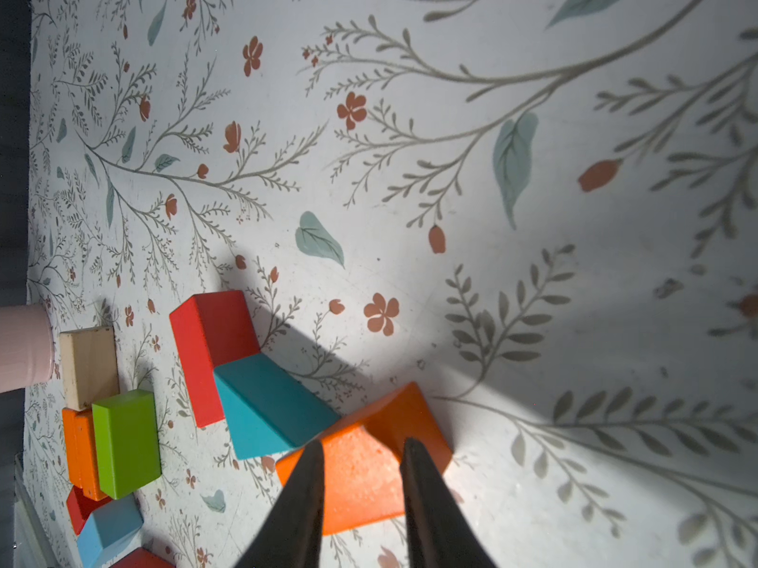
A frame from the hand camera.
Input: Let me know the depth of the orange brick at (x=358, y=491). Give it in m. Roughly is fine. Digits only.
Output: 0.11
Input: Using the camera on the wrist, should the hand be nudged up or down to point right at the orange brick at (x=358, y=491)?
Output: down
